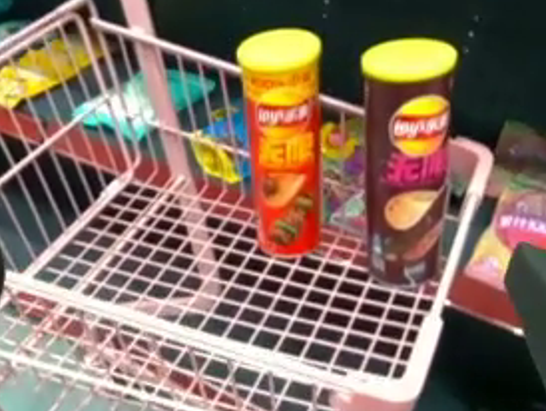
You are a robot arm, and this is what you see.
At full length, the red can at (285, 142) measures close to 21.0 cm.
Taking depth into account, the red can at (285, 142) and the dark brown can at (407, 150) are 10.9 cm apart.
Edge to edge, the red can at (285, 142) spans 6.2 cm.
